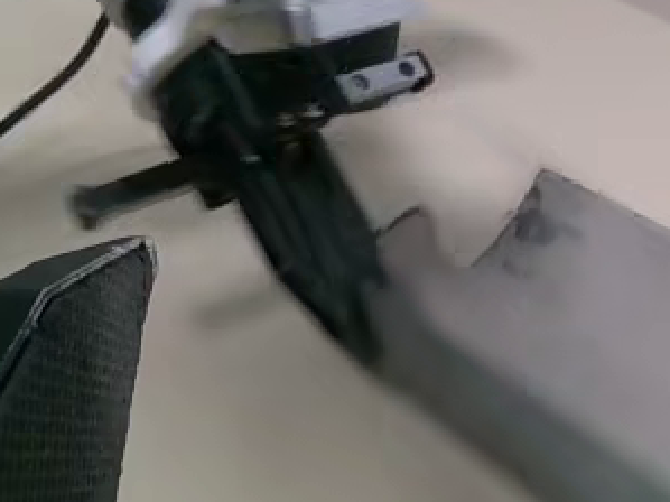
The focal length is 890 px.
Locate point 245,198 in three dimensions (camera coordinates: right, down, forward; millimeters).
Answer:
(-27, -16, 270)

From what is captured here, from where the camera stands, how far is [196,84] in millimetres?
266

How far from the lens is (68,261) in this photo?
0.088 m

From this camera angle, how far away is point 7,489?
2.63 inches

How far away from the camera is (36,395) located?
7.2 cm

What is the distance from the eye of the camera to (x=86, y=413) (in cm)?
8.3

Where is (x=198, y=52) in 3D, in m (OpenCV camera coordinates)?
(-0.041, -0.060, 0.263)

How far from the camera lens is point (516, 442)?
0.256 metres

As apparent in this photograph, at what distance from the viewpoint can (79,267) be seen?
0.085 meters

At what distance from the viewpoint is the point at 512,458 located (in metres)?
0.256

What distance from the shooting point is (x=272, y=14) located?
0.242 meters
